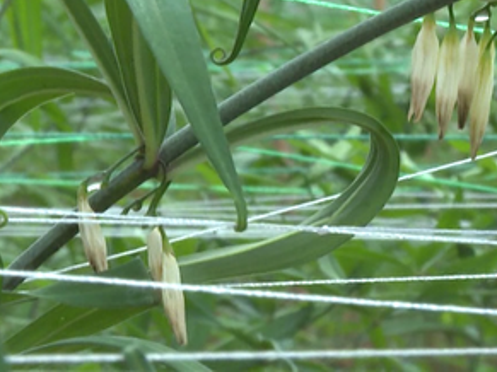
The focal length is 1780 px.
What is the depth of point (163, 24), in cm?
27.8
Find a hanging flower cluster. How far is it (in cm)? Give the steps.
Location: (453, 77)
Edge pixels: (431, 14), (472, 157)
Size in the image = √((472 - 431)² + (157 - 14)²) = 149 px
Physical size ≈ 2.7 cm
Depth = focal length × physical size / size in the image = 1780 × 2.7 / 149 = 32.3 cm
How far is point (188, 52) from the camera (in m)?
0.28
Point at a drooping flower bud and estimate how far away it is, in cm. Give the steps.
Location: (482, 96)
Edge pixels: (473, 157), (489, 36)
Size in the image = √((489 - 473)² + (157 - 36)²) = 122 px
Physical size ≈ 2.2 cm
Depth = focal length × physical size / size in the image = 1780 × 2.2 / 122 = 32.1 cm
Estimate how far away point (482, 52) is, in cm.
31.7
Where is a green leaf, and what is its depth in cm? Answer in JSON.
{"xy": [175, 46], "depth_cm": 27.7}
